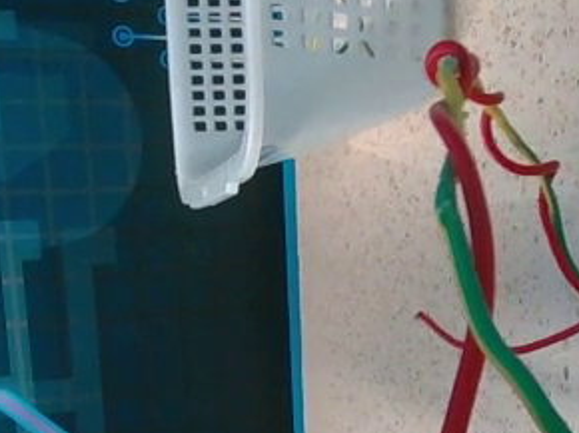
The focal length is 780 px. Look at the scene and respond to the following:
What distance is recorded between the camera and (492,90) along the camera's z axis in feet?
1.12

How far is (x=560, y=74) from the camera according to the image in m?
0.29

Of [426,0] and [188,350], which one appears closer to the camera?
[426,0]

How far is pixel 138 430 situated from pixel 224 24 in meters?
0.37

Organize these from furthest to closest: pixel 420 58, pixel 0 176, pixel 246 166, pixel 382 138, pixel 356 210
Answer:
pixel 0 176, pixel 356 210, pixel 382 138, pixel 420 58, pixel 246 166

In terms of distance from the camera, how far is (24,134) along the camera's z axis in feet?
2.27

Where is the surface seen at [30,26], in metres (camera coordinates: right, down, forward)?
(-0.212, -0.154, 0.694)

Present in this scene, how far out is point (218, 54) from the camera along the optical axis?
22.12 inches

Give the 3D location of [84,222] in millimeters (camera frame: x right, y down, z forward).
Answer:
(-176, 7, 702)

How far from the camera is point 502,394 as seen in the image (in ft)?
1.10

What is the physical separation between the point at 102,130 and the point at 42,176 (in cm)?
6.4

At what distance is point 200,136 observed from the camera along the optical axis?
0.56 meters

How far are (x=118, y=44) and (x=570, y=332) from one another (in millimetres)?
528

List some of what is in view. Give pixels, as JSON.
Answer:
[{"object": "red cable", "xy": [470, 364]}, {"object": "green cable", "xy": [522, 376]}]

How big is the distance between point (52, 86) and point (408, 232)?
1.275ft

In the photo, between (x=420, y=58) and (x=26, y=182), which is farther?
(x=26, y=182)

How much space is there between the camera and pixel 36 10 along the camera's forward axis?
69.5 cm

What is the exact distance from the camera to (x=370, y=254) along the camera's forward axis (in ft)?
1.62
